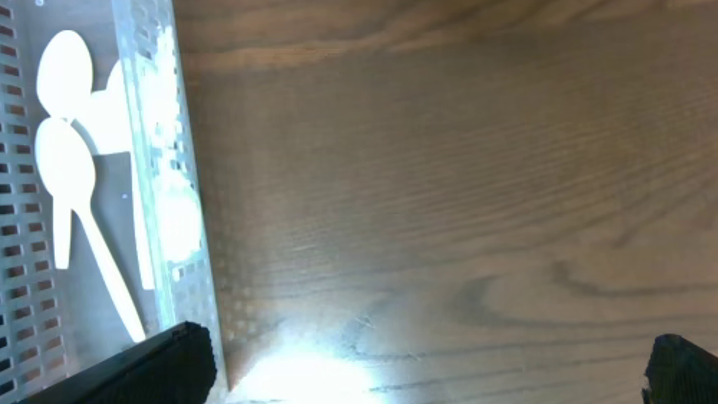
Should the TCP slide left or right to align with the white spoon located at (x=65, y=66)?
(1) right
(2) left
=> 2
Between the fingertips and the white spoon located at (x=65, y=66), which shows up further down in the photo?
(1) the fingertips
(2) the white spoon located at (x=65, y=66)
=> 1
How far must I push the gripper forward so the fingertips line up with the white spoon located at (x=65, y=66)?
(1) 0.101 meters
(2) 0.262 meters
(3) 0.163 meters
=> 2
